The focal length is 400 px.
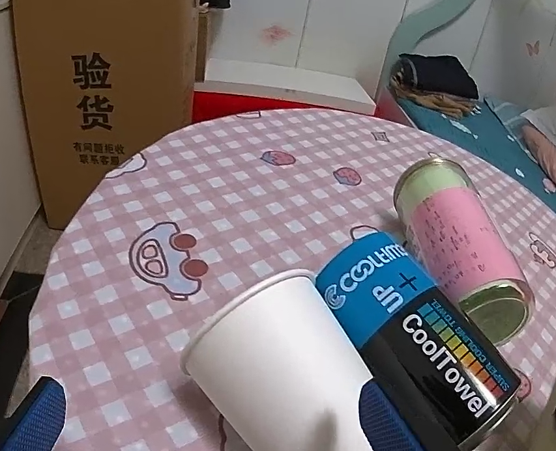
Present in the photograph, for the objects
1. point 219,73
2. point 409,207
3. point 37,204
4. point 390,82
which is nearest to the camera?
point 409,207

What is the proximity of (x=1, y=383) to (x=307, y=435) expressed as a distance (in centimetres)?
101.1

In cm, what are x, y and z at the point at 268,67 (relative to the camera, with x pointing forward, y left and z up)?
(155.1, 1.9, 64.6)

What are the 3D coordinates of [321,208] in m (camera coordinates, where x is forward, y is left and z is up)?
(0.321, -0.035, 0.014)

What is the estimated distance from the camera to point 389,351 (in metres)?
0.165

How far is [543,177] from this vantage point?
50.38 inches

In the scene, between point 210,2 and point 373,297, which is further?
point 210,2

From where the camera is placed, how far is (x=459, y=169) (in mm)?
287

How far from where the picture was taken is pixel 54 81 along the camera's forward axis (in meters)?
0.872

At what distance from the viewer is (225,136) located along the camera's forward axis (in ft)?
1.269

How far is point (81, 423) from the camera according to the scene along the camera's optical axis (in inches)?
6.07

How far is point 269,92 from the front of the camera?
136.1 centimetres

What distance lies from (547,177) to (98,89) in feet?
5.083

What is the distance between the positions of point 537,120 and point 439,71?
1.554ft

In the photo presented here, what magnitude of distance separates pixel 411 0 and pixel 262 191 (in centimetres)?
156.0

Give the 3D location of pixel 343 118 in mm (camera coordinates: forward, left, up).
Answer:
(471, -81, 129)

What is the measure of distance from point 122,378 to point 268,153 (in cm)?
25.2

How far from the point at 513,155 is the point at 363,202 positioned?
133.6 centimetres

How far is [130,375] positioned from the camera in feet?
0.595

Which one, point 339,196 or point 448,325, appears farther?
point 339,196

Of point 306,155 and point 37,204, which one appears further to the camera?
point 37,204

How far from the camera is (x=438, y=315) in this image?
0.167 metres

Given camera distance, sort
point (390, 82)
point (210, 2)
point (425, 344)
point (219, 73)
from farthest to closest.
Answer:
point (390, 82)
point (219, 73)
point (210, 2)
point (425, 344)
